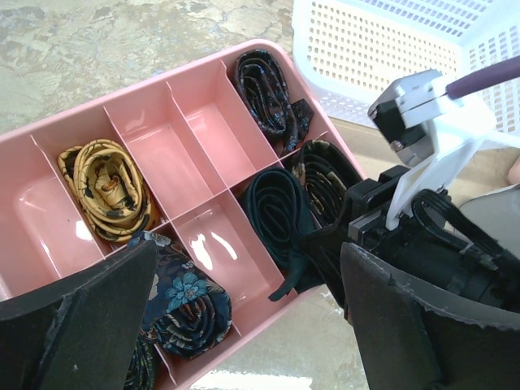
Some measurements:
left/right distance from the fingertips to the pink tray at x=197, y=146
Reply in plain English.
Maybe 0.058 m to the left.
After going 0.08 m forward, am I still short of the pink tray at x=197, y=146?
yes
